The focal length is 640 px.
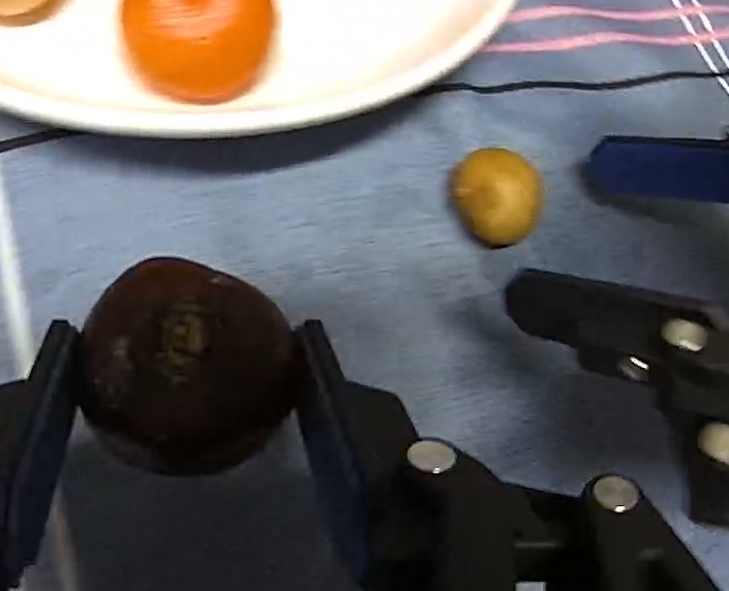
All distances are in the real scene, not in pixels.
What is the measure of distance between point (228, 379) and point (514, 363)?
102mm

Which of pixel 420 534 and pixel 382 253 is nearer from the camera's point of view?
pixel 420 534

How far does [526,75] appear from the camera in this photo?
0.217 metres

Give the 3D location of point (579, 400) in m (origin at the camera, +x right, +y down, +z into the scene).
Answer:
(0.067, 0.033, 0.185)

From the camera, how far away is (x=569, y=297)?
14.0 centimetres

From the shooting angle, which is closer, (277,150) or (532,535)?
(532,535)

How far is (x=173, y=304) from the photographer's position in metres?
0.109

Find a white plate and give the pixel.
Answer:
(390, 76)

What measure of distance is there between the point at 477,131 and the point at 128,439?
14.8cm

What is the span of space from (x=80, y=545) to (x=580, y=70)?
228mm

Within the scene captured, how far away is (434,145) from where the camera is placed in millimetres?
197

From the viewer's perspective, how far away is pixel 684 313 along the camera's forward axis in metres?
0.119

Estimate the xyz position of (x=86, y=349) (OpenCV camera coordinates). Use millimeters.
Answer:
(-49, 11, 105)

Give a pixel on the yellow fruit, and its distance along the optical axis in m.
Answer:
(495, 193), 0.178 m

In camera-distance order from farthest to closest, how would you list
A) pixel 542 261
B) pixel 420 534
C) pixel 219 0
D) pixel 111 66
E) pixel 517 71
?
pixel 517 71, pixel 542 261, pixel 111 66, pixel 219 0, pixel 420 534

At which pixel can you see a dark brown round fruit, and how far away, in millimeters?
[183,366], 105 millimeters

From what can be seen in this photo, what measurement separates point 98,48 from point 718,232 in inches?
9.23

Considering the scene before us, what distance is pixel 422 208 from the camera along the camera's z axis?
0.622 ft

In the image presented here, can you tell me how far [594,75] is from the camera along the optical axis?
227mm

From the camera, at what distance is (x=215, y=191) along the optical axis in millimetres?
174
